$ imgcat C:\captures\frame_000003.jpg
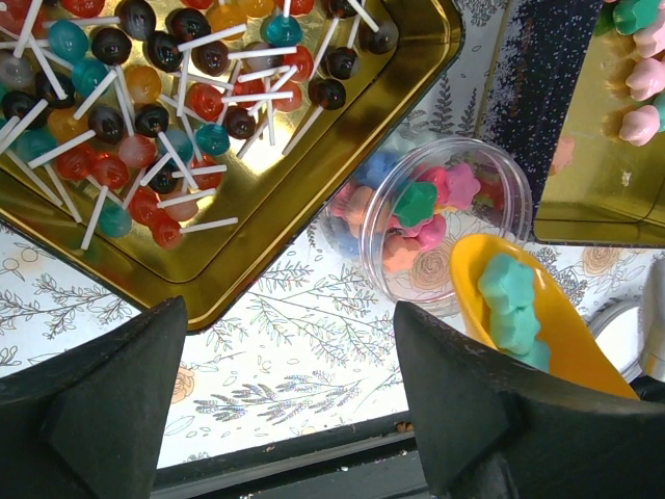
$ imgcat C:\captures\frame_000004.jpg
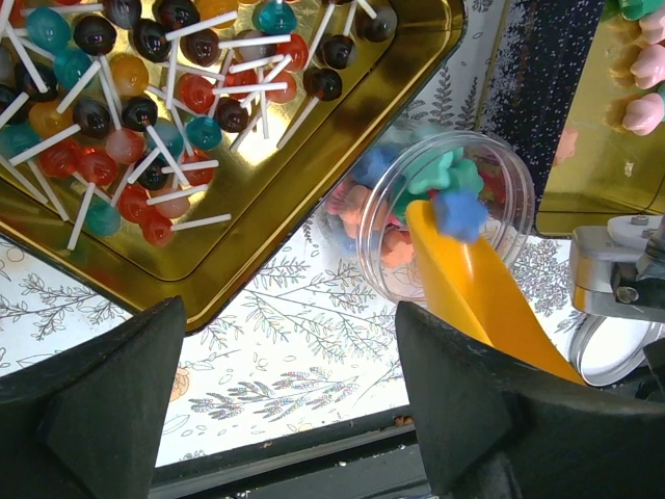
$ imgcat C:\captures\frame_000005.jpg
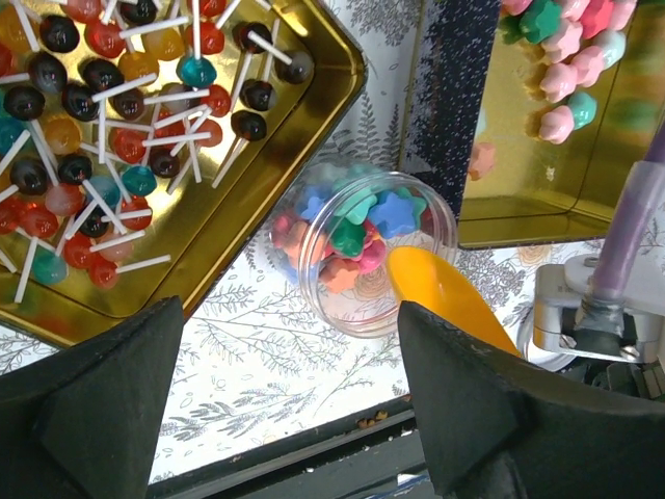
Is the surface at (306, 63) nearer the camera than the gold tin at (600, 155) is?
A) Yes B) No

A) Yes

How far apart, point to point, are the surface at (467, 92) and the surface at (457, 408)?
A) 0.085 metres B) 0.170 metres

B) 0.170 metres

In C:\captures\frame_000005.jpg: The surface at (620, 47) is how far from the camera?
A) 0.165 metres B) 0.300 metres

B) 0.300 metres

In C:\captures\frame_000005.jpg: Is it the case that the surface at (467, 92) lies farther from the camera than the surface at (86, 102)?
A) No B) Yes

B) Yes

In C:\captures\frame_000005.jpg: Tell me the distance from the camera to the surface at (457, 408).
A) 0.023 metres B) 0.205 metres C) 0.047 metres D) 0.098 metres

D) 0.098 metres

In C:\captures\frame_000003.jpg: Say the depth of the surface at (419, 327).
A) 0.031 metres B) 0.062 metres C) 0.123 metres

C) 0.123 metres

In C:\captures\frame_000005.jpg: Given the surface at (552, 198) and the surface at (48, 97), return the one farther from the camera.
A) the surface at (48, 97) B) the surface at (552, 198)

B) the surface at (552, 198)

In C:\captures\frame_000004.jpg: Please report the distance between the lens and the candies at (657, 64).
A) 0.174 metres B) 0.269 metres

B) 0.269 metres

